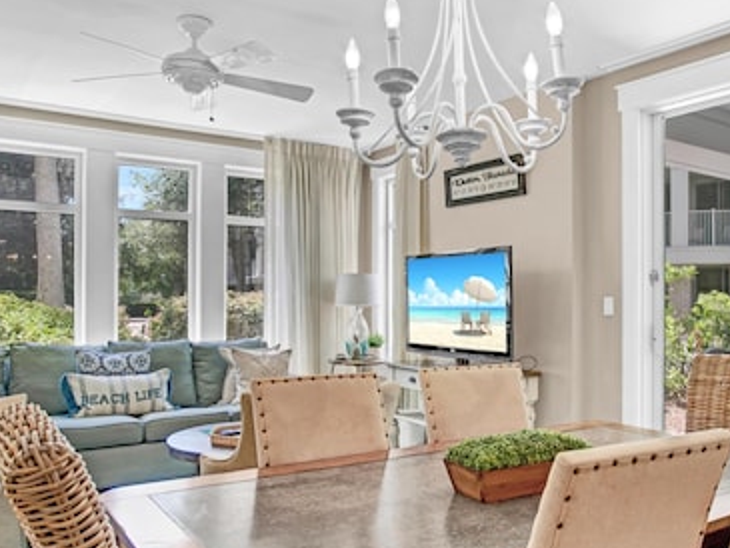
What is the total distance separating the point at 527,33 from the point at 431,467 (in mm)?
2379

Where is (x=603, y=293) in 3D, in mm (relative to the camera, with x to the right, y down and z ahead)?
(1381, 113, 3986)

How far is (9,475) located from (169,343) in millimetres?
4240

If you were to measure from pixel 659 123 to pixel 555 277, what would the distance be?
103 centimetres

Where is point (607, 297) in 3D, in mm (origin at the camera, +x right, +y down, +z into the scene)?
(1392, 135, 3949)

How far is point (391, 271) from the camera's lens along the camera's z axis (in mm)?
6142

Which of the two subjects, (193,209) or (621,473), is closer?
(621,473)

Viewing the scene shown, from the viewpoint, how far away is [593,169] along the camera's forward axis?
4.08 meters

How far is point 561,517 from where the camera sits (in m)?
1.03

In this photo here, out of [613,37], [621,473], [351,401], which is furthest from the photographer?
[613,37]

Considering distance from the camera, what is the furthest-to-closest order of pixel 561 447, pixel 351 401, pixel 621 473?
pixel 351 401, pixel 561 447, pixel 621 473

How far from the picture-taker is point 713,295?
357cm

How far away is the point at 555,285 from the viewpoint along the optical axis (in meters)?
4.17

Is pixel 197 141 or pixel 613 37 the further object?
pixel 197 141

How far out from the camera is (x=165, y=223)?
5.67m

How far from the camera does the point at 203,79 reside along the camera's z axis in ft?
10.4

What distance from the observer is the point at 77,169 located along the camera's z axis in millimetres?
5353

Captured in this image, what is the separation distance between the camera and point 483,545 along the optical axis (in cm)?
130

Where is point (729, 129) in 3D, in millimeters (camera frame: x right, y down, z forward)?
(1912, -757, 3630)

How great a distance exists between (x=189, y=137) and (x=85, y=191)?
91 cm

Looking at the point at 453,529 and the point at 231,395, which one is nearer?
the point at 453,529

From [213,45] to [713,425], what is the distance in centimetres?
297

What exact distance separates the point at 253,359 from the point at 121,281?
4.34 feet
